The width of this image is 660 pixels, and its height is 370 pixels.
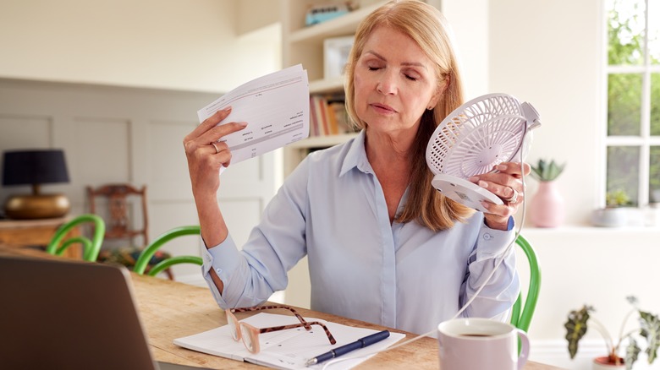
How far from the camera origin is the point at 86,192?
521 cm

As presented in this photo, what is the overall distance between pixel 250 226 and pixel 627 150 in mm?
3783

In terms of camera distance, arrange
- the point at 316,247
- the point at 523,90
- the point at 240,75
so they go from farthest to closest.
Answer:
the point at 240,75 → the point at 523,90 → the point at 316,247

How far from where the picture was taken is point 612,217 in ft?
10.2

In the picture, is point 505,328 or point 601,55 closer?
point 505,328

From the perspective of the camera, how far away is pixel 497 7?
3.15 m

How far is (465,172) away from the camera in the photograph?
3.45 feet

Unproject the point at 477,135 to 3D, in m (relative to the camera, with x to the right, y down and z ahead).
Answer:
(0.25, -0.08, 1.01)

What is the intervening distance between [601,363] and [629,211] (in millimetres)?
845

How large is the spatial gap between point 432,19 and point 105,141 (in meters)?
4.54

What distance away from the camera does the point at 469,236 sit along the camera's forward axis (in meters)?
1.34

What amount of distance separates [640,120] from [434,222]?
2.54 m

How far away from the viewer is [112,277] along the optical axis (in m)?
0.62

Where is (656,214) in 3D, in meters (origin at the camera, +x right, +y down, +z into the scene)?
(1.77, 0.16, 3.19)

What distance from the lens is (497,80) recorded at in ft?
10.4

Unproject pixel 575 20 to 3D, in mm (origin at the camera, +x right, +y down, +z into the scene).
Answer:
(1317, -882, 3160)

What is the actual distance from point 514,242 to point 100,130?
482 cm

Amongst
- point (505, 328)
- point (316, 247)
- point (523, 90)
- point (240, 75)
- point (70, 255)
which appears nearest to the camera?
point (505, 328)

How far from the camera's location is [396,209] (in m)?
1.42

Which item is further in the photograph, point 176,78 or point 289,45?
point 176,78

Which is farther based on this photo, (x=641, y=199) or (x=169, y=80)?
(x=169, y=80)

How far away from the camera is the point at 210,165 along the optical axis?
44.9 inches

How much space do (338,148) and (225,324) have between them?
576mm
